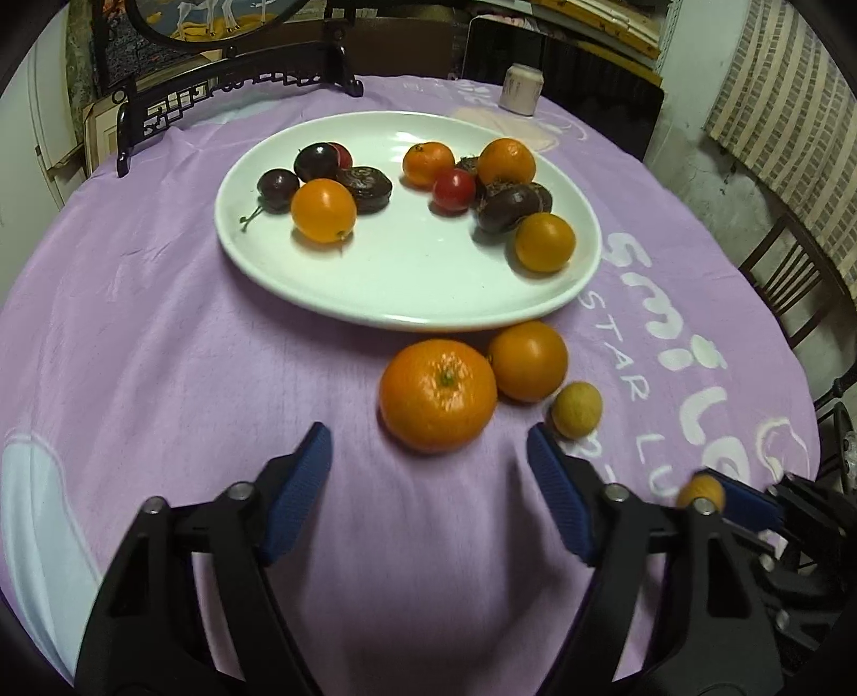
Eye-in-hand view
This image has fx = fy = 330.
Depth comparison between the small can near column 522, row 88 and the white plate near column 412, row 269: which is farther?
the small can
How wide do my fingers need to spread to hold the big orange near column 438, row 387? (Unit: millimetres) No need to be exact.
44 millimeters
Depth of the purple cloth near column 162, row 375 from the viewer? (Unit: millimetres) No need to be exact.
119 millimeters
